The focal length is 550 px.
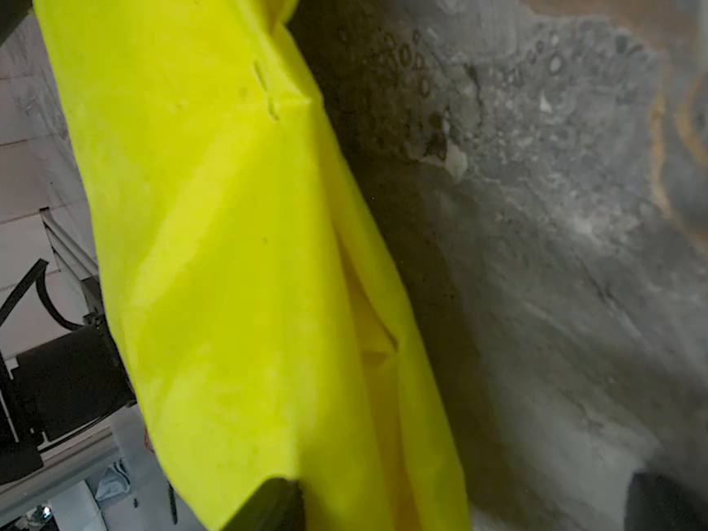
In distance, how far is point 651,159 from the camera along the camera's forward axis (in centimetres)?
6.8

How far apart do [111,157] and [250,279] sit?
6.2 centimetres

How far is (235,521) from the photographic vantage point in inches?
3.64

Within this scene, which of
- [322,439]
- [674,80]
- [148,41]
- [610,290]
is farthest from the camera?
[148,41]

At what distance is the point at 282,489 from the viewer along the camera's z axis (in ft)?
0.324

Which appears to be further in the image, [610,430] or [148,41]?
[148,41]

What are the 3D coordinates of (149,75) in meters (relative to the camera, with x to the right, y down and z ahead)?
(-0.043, -0.040, 0.130)

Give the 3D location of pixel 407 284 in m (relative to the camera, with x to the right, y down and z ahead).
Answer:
(0.014, 0.004, 0.131)

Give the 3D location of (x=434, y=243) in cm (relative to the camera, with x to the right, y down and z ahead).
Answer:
(1.8, -0.5, 11.6)

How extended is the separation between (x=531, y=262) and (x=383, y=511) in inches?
1.93

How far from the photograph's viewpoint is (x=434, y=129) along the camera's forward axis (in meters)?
0.103

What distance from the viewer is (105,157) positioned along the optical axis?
0.160 metres

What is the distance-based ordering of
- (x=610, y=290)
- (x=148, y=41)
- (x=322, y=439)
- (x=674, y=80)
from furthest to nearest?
1. (x=148, y=41)
2. (x=322, y=439)
3. (x=610, y=290)
4. (x=674, y=80)

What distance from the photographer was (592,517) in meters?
0.104

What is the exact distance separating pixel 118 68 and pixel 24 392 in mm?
340

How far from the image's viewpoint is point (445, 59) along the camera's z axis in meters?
0.095

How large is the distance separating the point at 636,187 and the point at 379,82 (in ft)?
0.197

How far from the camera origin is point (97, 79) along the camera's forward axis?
152 mm

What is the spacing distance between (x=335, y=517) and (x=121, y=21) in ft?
0.356

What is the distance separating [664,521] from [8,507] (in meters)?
0.767

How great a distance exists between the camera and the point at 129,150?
14.8 centimetres

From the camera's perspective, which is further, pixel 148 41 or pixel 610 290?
pixel 148 41

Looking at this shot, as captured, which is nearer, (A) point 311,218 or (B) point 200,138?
(A) point 311,218
